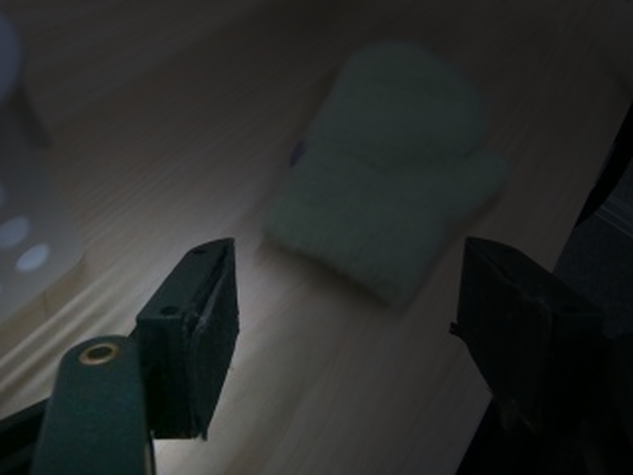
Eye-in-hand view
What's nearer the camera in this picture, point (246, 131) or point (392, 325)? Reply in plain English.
Point (392, 325), I think.
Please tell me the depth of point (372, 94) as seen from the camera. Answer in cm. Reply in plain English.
17.8 cm or so.
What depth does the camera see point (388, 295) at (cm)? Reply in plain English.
It's 15.5 cm away.
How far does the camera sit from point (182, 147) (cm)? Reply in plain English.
The camera is 17.3 cm from point (182, 147).
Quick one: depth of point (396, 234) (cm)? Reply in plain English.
Close to 15.9 cm.
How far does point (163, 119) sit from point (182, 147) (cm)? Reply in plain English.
About 1.7 cm.
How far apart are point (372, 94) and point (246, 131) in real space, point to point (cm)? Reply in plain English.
Estimated: 5.5 cm.
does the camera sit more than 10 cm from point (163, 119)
yep
